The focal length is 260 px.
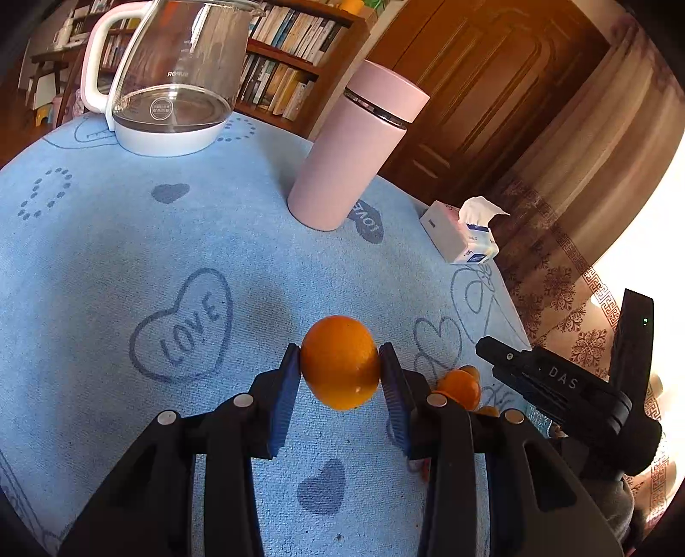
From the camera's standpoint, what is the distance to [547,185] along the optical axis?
26.38 inches

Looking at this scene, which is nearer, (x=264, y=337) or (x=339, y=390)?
(x=339, y=390)

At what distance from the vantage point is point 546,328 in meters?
0.629

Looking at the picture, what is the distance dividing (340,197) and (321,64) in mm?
911

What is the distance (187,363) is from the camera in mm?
125

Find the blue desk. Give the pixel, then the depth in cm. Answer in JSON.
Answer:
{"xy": [129, 257], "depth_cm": 13.4}

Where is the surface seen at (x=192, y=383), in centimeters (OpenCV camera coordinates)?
(-8.1, 5.5, 12.1)

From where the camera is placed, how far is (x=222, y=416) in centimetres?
6.6

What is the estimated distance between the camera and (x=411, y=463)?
152 millimetres

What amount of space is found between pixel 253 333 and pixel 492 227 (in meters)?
0.988

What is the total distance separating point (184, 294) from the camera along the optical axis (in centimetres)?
14.6

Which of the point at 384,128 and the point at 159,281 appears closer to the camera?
the point at 159,281

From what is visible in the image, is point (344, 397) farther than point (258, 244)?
No

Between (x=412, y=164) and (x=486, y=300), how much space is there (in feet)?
3.169

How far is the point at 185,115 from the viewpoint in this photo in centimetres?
18.4

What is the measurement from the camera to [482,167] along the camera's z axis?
3.407ft

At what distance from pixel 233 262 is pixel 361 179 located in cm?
12.9

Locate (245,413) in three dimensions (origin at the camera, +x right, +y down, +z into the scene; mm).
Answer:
(-28, 39, 68)
